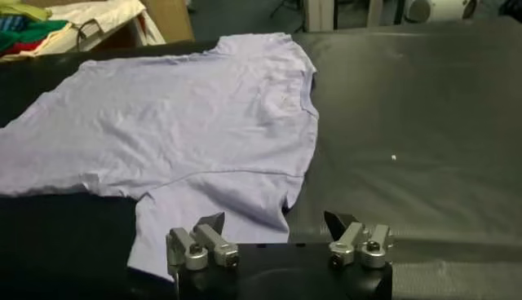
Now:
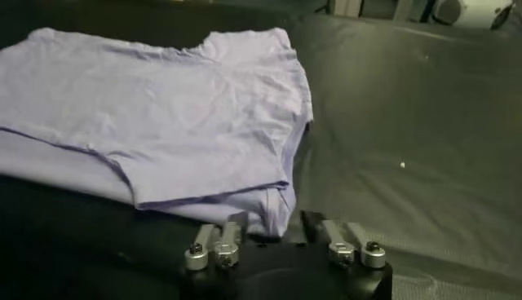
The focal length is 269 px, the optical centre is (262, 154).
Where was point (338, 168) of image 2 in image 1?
[333, 170]
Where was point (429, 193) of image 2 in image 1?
[424, 180]
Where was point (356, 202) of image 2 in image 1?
[354, 200]
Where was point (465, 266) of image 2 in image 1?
[471, 245]
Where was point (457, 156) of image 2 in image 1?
[446, 141]
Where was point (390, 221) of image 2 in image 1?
[390, 212]
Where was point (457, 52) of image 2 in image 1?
[430, 46]
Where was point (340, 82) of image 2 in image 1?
[323, 91]
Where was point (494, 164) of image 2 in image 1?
[483, 142]
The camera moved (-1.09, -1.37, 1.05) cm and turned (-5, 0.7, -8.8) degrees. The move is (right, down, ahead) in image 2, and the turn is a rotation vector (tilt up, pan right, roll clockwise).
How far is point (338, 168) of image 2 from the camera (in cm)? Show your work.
Same point in image 1: (333, 170)
Lens distortion: small
With the camera's turn undone = (333, 170) rotated by (5, -0.7, 8.8) degrees = (328, 157)
Shift in y = 157 - 168 = -11 px
Pixels from centre = 157 - 154 = 3 px
Depth = (focal length * move down - pixels from centre * move ahead) / shift = (269 * (-1.37) - 3 * 1.05) / (-11) = (-368.53 - 3.15) / (-11) = -371.68 / (-11) = 33.8 cm
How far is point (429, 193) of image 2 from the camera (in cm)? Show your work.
Same point in image 1: (424, 180)
Lens distortion: small
With the camera's turn undone = (424, 180) rotated by (5, -0.7, 8.8) degrees = (414, 180)
Shift in x = 414 - 429 = -15 px
Pixels from centre = 414 - 262 = 152 px
Depth = (focal length * move right - pixels from centre * move ahead) / shift = (269 * (-1.09) - 152 * 1.05) / (-15) = (-293.21 - 159.6) / (-15) = -452.81 / (-15) = 30.2 cm
